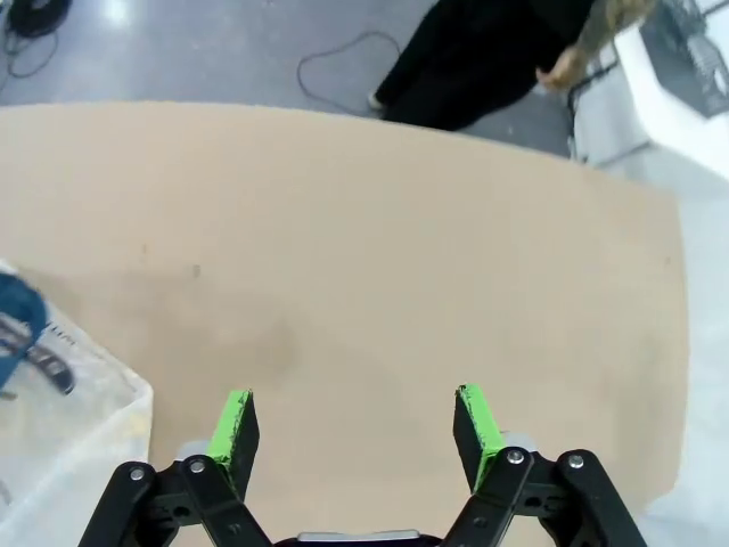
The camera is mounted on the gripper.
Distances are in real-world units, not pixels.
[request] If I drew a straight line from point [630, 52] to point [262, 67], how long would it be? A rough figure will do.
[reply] 123cm
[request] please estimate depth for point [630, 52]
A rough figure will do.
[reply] 66cm
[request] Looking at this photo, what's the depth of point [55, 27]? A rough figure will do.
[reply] 116cm
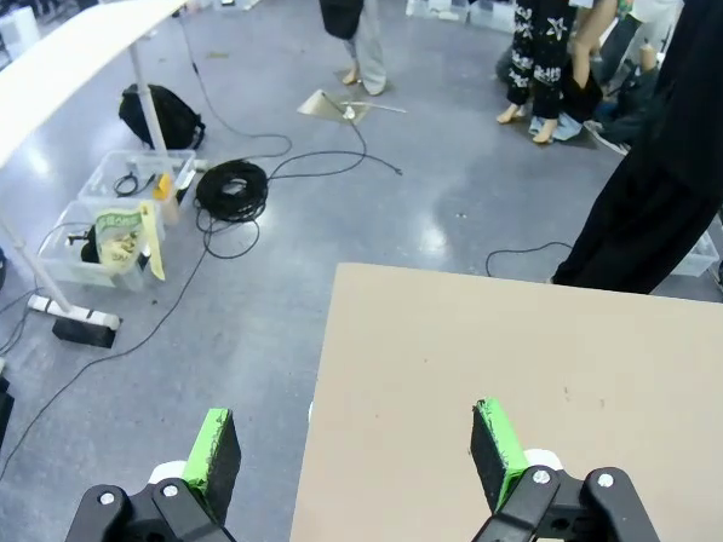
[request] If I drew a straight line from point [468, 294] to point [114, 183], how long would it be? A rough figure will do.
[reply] 226cm
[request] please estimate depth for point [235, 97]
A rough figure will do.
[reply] 267cm
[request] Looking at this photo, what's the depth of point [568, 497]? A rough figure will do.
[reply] 9cm
